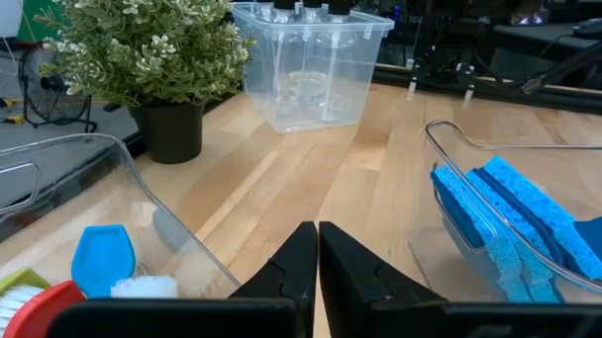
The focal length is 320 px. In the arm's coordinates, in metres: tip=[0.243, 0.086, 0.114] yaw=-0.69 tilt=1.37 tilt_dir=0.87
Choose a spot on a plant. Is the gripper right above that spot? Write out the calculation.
Plant: pixel (151, 52)
Where the gripper would land: below the picture
Gap right in the picture ≈ -0.127 m
Gap up in the picture ≈ 0.206 m
Picture right, in the arm's axes = (cos(yaw), sin(yaw)) = (cos(-0.69), sin(-0.69)) = (0.771, -0.637)
Picture up, in the arm's axes = (-sin(yaw), cos(yaw)) = (0.637, 0.771)
Move = gap right × picture right + gap up × picture up = -0.127 × (0.771, -0.637) + 0.206 × (0.637, 0.771) = (0.033, 0.240) m
New position = tip + move = (0.243, 0.086) + (0.033, 0.240) = (0.276, 0.326) m
Distance to move = √(0.033² + 0.240²) = 0.242 m
Lined up (within 0.02 m)? 0.242 ≥ 0.02, so no
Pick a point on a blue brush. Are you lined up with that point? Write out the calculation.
Blue brush: pixel (103, 263)
Where the gripper would land: below the picture
Gap right in the picture ≈ -0.134 m
Gap up in the picture ≈ 0.074 m
Picture right, in the arm's axes = (cos(yaw), sin(yaw)) = (cos(-0.69), sin(-0.69)) = (0.771, -0.637)
Picture up, in the arm's axes = (-sin(yaw), cos(yaw)) = (0.637, 0.771)
Move = gap right × picture right + gap up × picture up = -0.134 × (0.771, -0.637) + 0.074 × (0.637, 0.771) = (-0.056, 0.142) m
New position = tip + move = (0.243, 0.086) + (-0.056, 0.142) = (0.187, 0.228) m
Distance to move = √((-0.056)² + 0.142²) = 0.153 m
Lined up (within 0.02 m)? 0.153 ≥ 0.02, so no
